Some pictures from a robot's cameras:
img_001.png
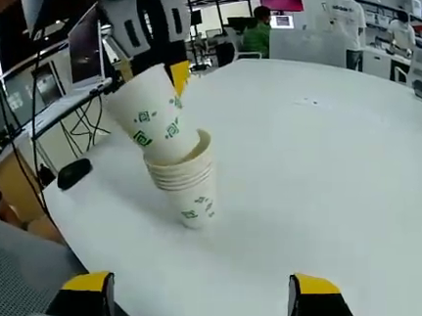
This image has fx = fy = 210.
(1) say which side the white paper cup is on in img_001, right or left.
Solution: Left.
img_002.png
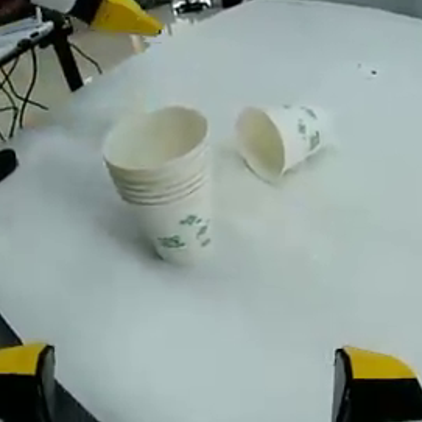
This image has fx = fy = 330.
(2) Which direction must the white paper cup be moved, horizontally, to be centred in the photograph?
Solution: Left.
